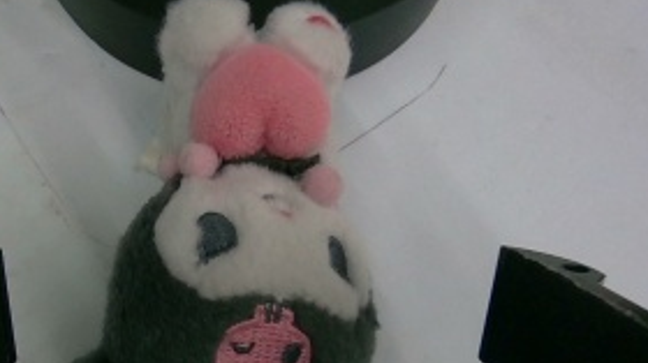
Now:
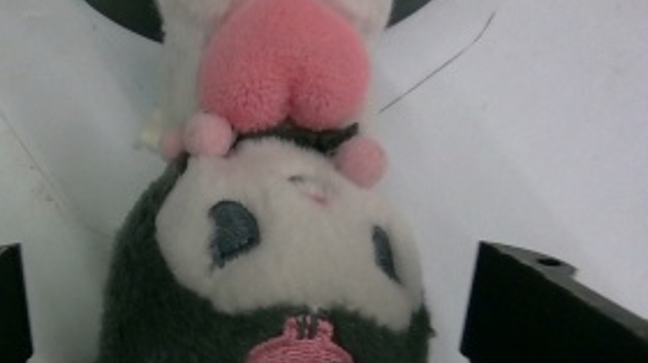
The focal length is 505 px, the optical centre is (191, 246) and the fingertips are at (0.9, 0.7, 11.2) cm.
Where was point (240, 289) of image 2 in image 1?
[220, 281]
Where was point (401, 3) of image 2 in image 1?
[358, 59]
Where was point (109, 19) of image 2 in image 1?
[116, 59]
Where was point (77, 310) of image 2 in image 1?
[81, 307]
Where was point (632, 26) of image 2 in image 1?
[560, 80]
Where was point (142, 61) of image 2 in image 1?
[144, 96]
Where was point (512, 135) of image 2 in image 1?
[460, 167]
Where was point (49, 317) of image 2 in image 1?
[55, 313]
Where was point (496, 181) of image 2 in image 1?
[446, 205]
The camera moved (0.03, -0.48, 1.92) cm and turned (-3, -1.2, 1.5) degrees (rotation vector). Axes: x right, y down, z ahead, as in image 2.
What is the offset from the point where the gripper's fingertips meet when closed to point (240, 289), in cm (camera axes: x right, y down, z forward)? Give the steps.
In image 1: (220, 281)
Lens distortion: small
With the camera's turn undone = (220, 281) rotated by (3, 1.2, -1.5) degrees = (231, 254)
Parallax in y = 254 − 289 = -35 px
Pixels from centre = 254 − 246 = 8 px
Depth = (focal length × move down − pixels from centre × move ahead) ÷ parallax = (505 × (-0.48) − 8 × 1.92) ÷ (-35) = (-242.4 − 15.36) ÷ (-35) = -257.76 ÷ (-35) = 7.4 cm
Right of the camera = (x − centre x) × depth ÷ focal length = (240 − 191) × 7.4 ÷ 505 = 0.7 cm
Down from the camera = (y − centre y) × depth ÷ focal length = (289 − 246) × 7.4 ÷ 505 = 0.6 cm
From the fingertips = (right, down, depth) − fingertips = (0.7, 0.6, 7.4) − (0.9, 0.7, 11.2) = (-0.2, -0.1, -3.8) cm
If I closed now, would that point be between the fingertips? maybe
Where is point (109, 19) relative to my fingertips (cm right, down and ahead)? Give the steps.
In image 1: (116, 59)
Lens distortion: small
With the camera's turn undone = (116, 59) rotated by (3, 1.2, -1.5) degrees = (120, 31)
Parallax in y = 31 − 19 = 12 px
Pixels from centre = 31 − 246 = -215 px
Depth = (focal length × move down − pixels from centre × move ahead) ÷ parallax = (505 × (-0.48) − (-215) × 1.92) ÷ 12 = (-242.4 − (-412.8)) ÷ 12 = 170.4 ÷ 12 = 14.2 cm
Right of the camera = (x − centre x) × depth ÷ focal length = (109 − 191) × 14.2 ÷ 505 = -2.3 cm
Down from the camera = (y − centre y) × depth ÷ focal length = (19 − 246) × 14.2 ÷ 505 = -6.4 cm
From the fingertips = (right, down, depth) − fingertips = (-2.3, -6.4, 14.2) − (0.9, 0.7, 11.2) = (-3.2, -7.1, 3.0) cm
If I closed now, would that point be between the fingertips? no
